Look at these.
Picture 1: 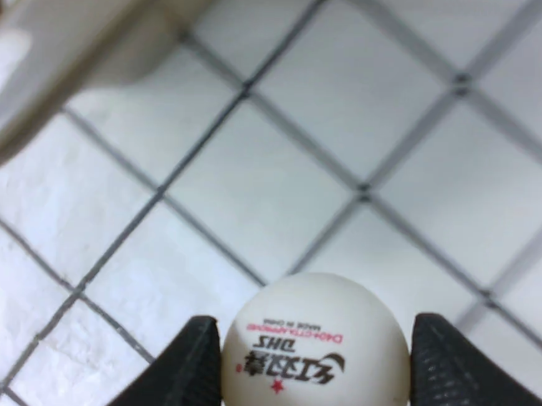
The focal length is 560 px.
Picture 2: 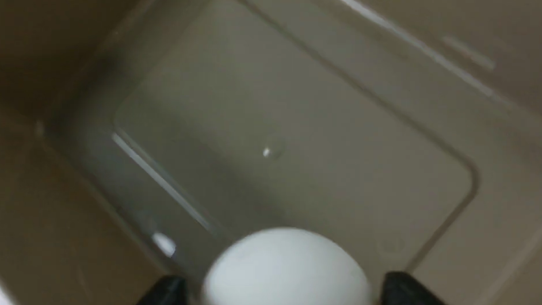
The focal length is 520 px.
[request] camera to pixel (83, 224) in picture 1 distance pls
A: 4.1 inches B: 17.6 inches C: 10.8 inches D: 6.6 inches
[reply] D
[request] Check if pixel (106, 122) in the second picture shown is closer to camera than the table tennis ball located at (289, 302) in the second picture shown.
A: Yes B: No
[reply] B
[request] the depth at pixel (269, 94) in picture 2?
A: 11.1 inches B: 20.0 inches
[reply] A
